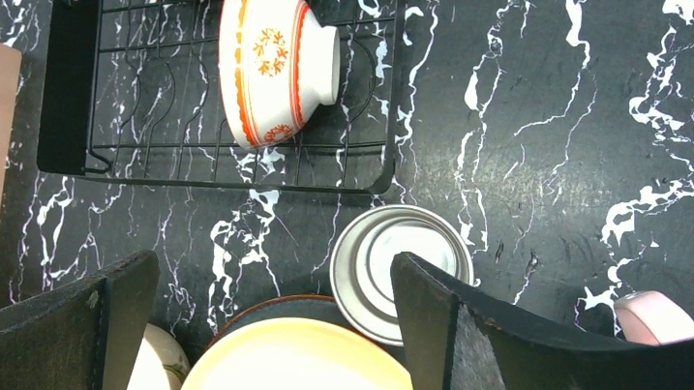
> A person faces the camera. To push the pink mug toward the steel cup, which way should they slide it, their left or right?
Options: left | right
right
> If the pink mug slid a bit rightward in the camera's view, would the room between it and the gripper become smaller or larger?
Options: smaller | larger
larger
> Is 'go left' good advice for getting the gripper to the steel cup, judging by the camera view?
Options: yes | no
no
